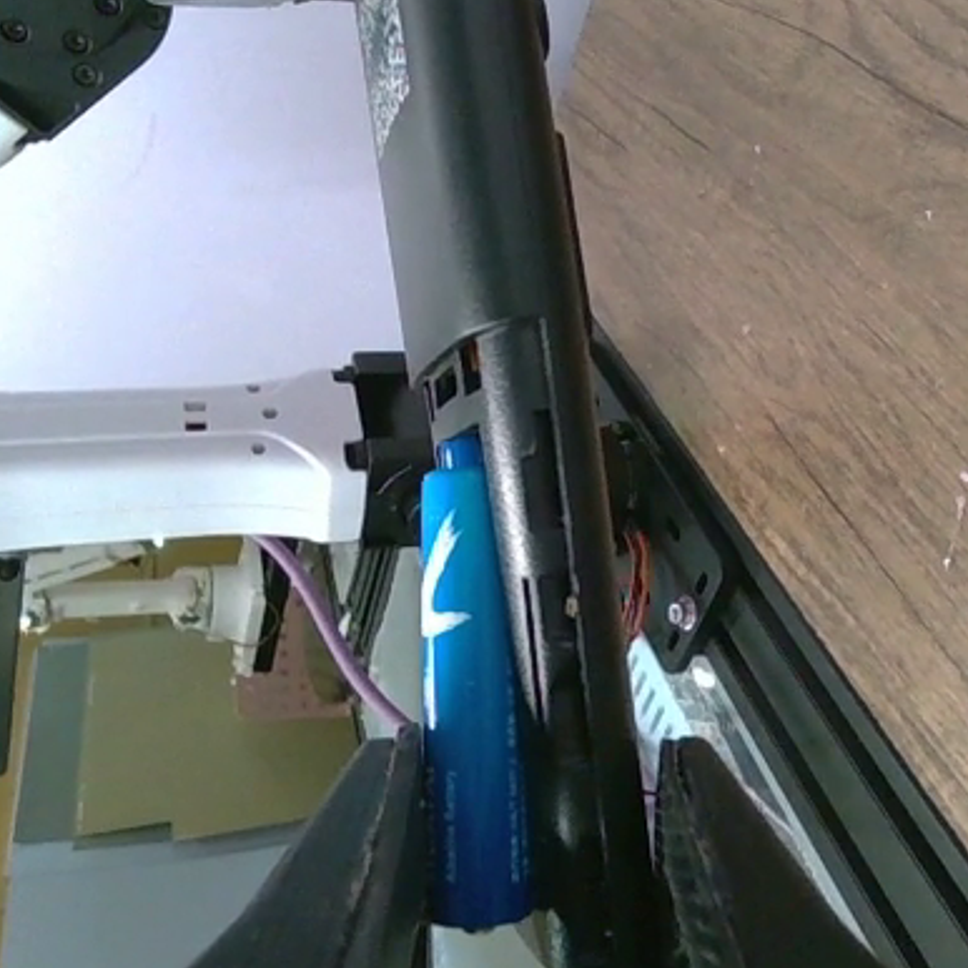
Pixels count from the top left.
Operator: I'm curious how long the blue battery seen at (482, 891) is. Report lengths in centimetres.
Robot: 4.5 cm
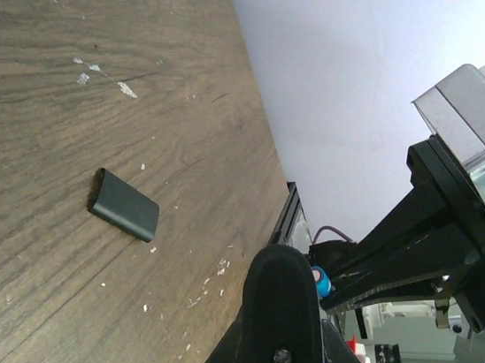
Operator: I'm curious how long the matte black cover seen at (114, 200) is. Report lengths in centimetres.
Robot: 6.1 cm
